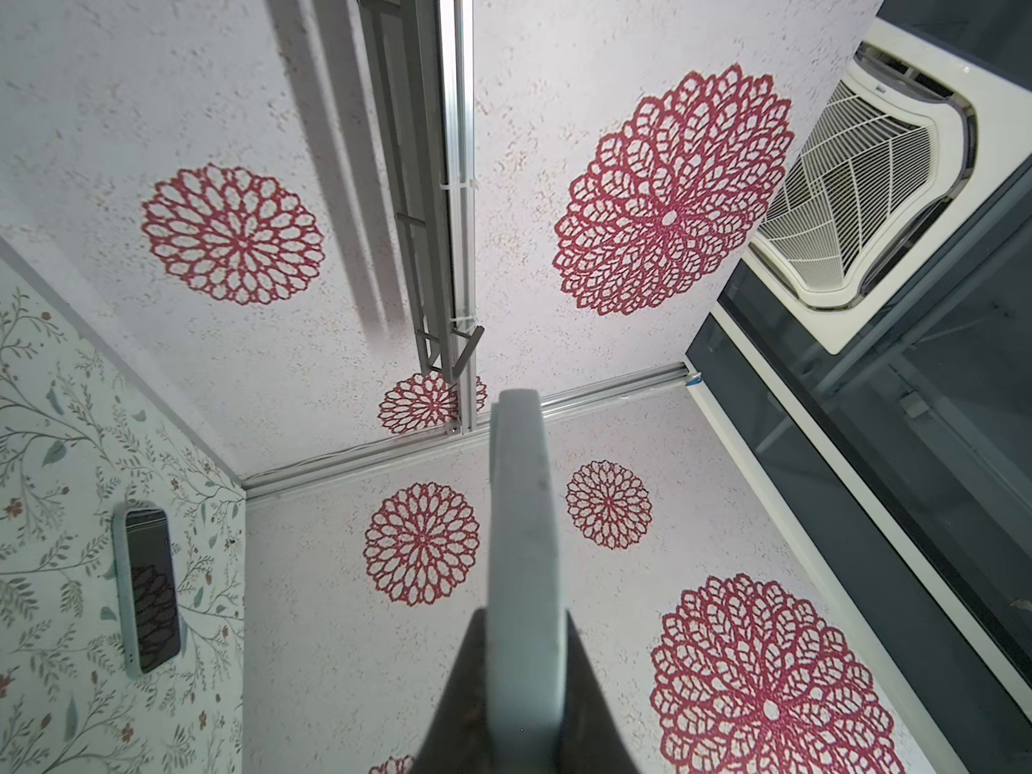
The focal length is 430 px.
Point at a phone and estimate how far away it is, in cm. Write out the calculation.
Position in the image: (138, 522)
Opposite edges: (118, 592), (175, 585)
Span in the image = sqrt((175 - 118)^2 + (592 - 585)^2) = 57 px
Physical span ≈ 5.9 cm
Depth = focal length * physical span / span in the image = 430 * 5.9 / 57 = 44.5 cm
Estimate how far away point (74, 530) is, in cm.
37.4
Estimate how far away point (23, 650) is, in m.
0.308
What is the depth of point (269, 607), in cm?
71.0
